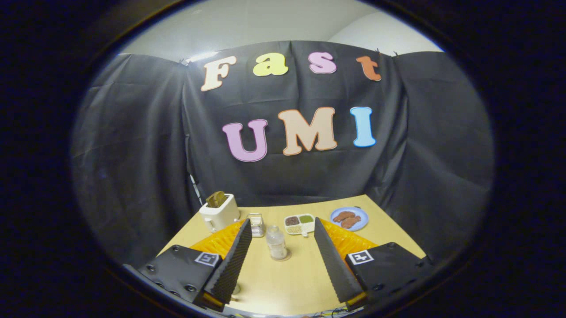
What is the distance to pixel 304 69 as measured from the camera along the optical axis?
73.8 cm

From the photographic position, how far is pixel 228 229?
0.374ft

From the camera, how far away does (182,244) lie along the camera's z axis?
485 mm

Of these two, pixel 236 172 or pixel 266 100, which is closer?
pixel 266 100

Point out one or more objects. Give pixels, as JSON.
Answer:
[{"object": "worktop", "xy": [287, 282]}]

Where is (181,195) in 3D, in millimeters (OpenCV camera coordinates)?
(-773, 265, 844)

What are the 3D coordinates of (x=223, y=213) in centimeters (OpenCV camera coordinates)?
(-29.1, 26.1, 59.5)

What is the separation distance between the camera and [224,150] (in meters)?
0.94

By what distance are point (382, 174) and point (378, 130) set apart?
353mm

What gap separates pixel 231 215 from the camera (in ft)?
2.19

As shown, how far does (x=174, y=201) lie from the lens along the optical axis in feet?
2.53

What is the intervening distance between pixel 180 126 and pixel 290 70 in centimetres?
90.7

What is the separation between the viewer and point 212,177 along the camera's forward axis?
997 mm

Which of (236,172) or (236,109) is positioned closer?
(236,109)

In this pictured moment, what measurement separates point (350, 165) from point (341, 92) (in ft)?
1.82

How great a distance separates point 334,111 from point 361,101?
21.6 centimetres

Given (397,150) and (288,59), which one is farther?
(397,150)

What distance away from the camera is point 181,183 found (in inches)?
33.87
